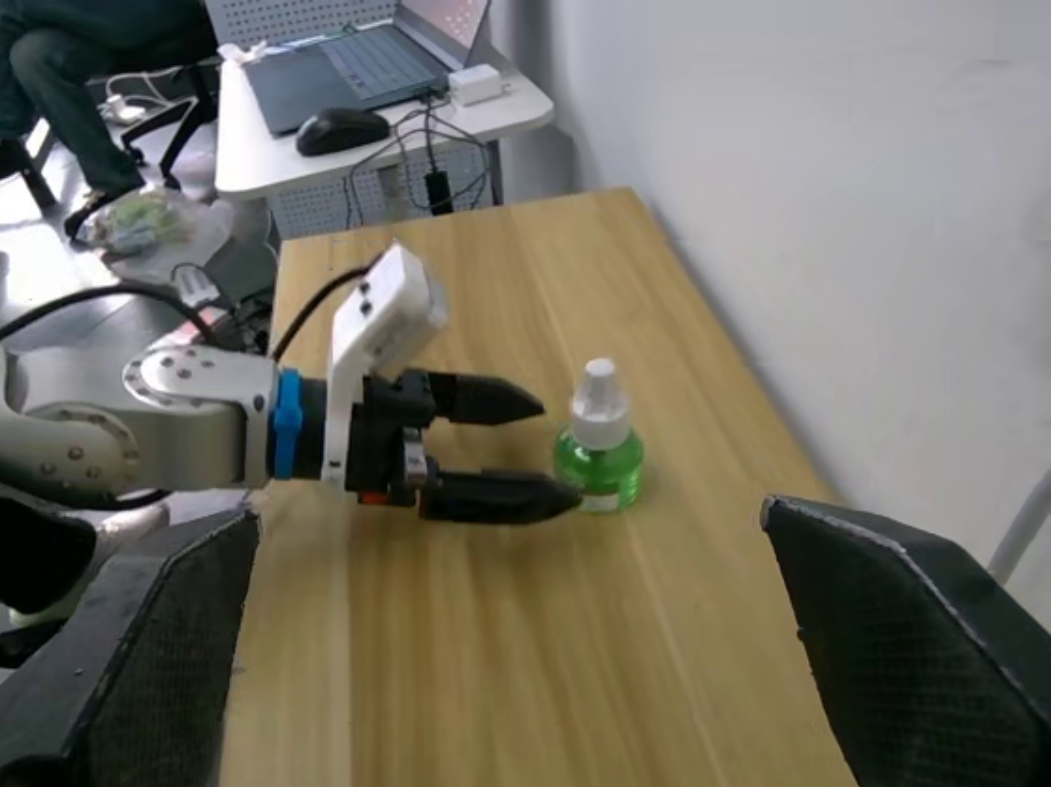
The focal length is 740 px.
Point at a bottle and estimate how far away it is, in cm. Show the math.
Location: (598, 453)
Endpoints: (577, 390), (615, 510)
Size in the image = sqrt((615 - 577)^2 + (510 - 390)^2) = 126 px
Real size ≈ 6.7 cm
Depth = focal length * real size / size in the image = 740 * 6.7 / 126 = 39.3 cm
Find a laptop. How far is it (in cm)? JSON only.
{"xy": [369, 64], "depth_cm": 92.0}
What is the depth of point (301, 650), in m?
0.355
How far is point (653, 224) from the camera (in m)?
0.577
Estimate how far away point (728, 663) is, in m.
0.321
